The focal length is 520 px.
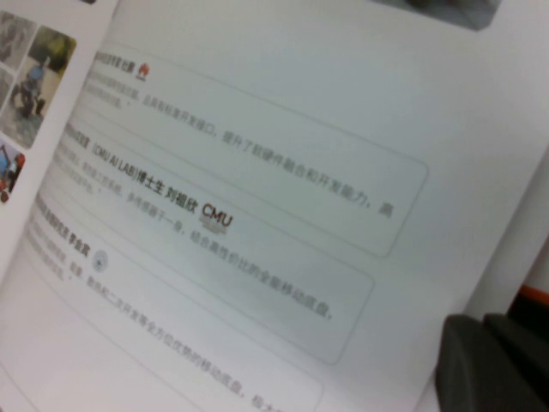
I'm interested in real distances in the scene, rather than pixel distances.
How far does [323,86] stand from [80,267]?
10.0 centimetres

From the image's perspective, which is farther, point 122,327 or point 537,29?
point 122,327

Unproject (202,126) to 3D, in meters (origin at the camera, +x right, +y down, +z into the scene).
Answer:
(-0.022, -0.028, 0.159)

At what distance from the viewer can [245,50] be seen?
0.514 ft

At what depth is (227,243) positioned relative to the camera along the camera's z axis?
0.488ft

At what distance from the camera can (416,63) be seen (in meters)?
0.135

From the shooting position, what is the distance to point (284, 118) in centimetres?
14.7

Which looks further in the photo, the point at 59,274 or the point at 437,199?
the point at 59,274

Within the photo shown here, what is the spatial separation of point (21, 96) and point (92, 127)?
0.096 meters

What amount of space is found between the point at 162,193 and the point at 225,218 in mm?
25

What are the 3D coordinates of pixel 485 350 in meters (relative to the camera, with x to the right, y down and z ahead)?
(0.040, 0.025, 0.098)

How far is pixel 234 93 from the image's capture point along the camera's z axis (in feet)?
0.511

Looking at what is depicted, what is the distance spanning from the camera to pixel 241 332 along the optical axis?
0.475 ft

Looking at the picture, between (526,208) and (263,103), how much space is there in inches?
2.93

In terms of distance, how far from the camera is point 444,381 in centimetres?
11.5

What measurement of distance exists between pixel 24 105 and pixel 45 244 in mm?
99

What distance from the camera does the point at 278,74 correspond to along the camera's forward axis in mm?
150

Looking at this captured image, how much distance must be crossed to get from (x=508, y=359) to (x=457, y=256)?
35 mm

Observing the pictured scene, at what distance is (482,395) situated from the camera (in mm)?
85

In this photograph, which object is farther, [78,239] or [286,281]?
[78,239]

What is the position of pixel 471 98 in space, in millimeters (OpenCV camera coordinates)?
(49, -29, 129)
